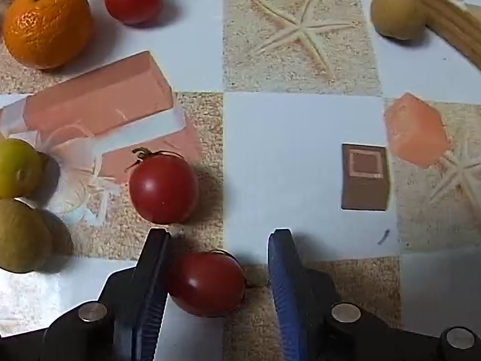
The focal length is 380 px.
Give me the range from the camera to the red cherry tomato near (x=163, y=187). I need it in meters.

Depth: 0.117 meters.

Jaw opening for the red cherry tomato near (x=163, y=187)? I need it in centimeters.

About 2.2 centimeters across.

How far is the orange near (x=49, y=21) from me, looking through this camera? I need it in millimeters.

128 millimeters, roughly.

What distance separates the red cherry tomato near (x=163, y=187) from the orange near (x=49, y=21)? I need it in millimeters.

Best guess: 75 millimeters.

